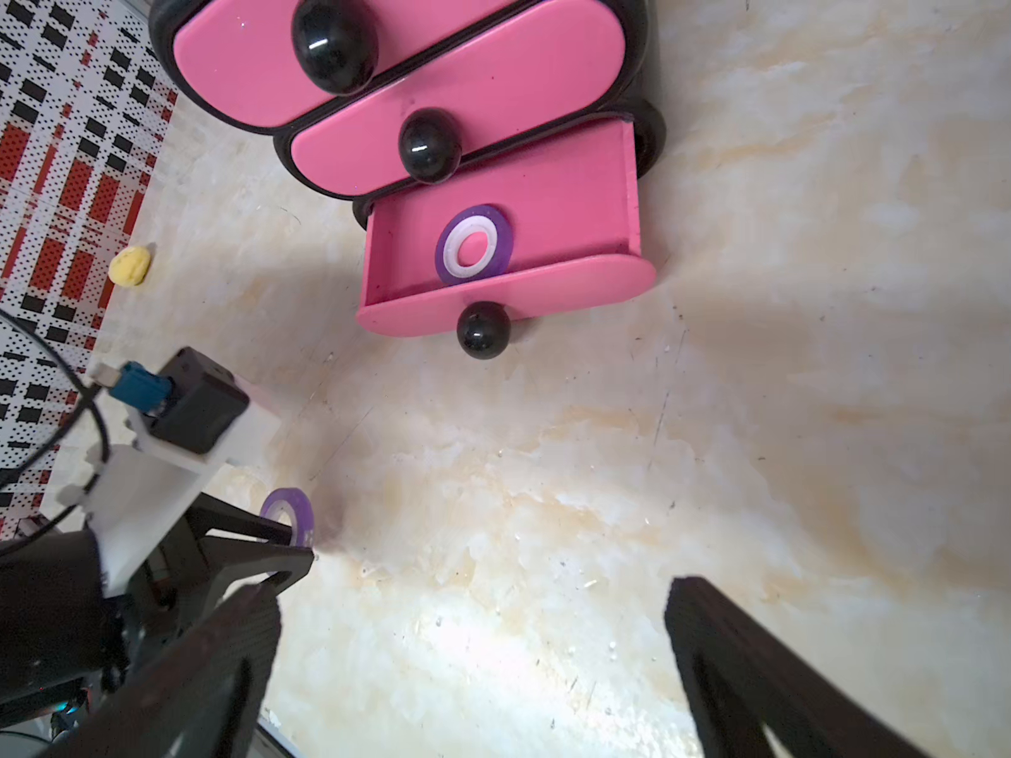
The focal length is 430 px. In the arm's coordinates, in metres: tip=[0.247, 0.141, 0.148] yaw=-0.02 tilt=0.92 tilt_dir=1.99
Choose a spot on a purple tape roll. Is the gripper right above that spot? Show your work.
Purple tape roll: at (482, 219)
Where the gripper would land: (610, 571)
Error right in the picture ≈ -0.053 m
Error up in the picture ≈ 0.194 m
Picture right, in the arm's axes = (cos(yaw), sin(yaw)) = (cos(-0.02), sin(-0.02)) = (1.000, -0.020)
Picture up, in the arm's axes = (-sin(yaw), cos(yaw)) = (0.020, 1.000)
Move = error right · picture right + error up · picture up = -0.053 · (1.000, -0.020) + 0.194 · (0.020, 1.000) = (-0.049, 0.195) m
Target = tip + move = (0.247, 0.141) + (-0.049, 0.195) = (0.198, 0.336) m
Distance to move = √((-0.049)² + 0.195²) = 0.201 m
Lined up (within 0.02 m)? 0.201 ≥ 0.02, so no
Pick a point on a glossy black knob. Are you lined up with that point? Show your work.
Glossy black knob: at (334, 38)
Where the gripper would land: (610, 571)
Error right in the picture ≈ -0.042 m
Error up in the picture ≈ 0.171 m
Picture right, in the arm's axes = (cos(yaw), sin(yaw)) = (cos(-0.02), sin(-0.02)) = (1.000, -0.020)
Picture up, in the arm's axes = (-sin(yaw), cos(yaw)) = (0.020, 1.000)
Move = error right · picture right + error up · picture up = -0.042 · (1.000, -0.020) + 0.171 · (0.020, 1.000) = (-0.039, 0.172) m
Target = tip + move = (0.247, 0.141) + (-0.039, 0.172) = (0.208, 0.313) m
Distance to move = √((-0.039)² + 0.172²) = 0.176 m
Lined up (within 0.02 m)? 0.176 ≥ 0.02, so no
